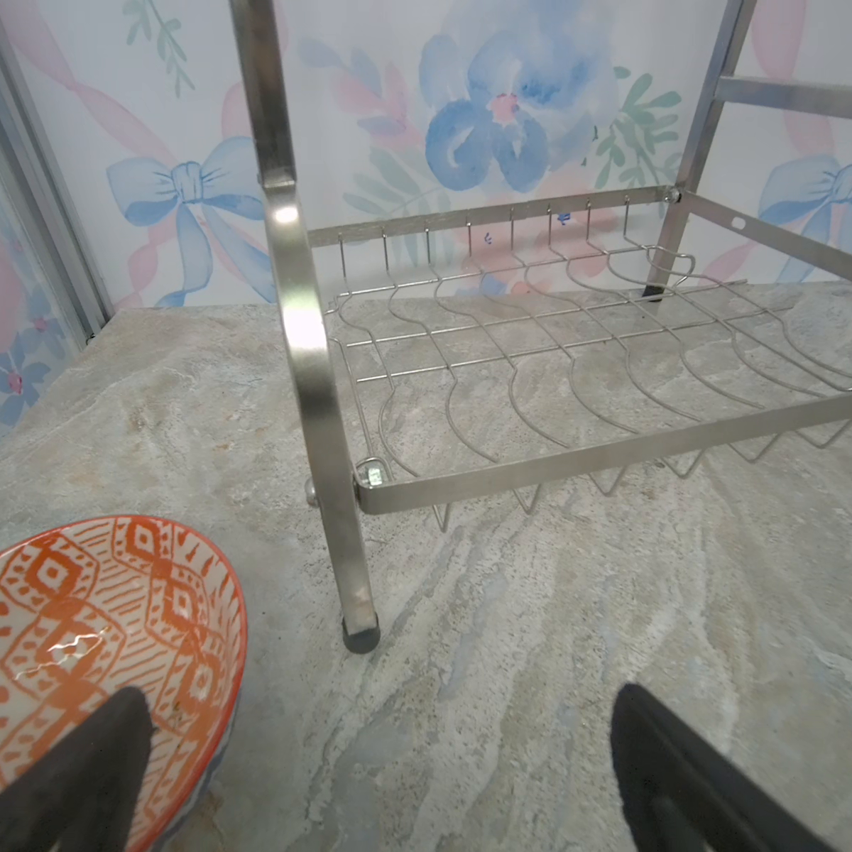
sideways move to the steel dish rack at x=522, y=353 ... 11.1 cm to the right.
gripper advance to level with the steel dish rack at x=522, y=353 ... 28.5 cm.
